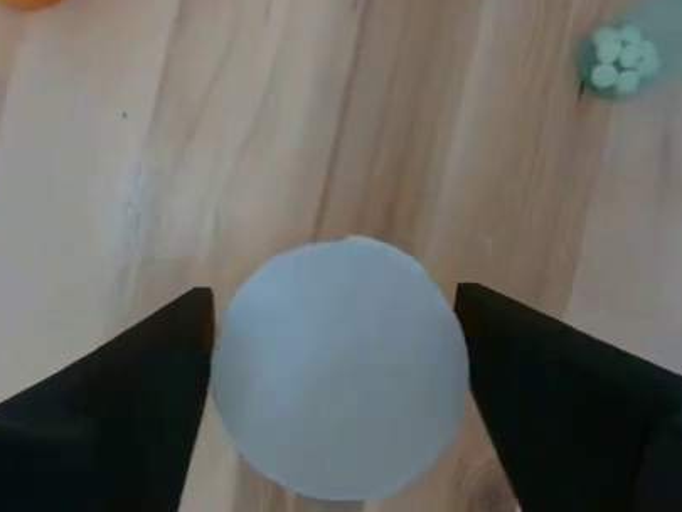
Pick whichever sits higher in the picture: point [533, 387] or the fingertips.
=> In the picture, the fingertips appear higher than point [533, 387].
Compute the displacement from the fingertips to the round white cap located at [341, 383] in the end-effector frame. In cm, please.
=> Roughly 0.0 cm right, 0.4 cm down and 1.8 cm back.
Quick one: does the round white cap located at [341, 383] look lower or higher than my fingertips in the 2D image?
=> In the 2D image, the round white cap located at [341, 383] appears lower than the fingertips.
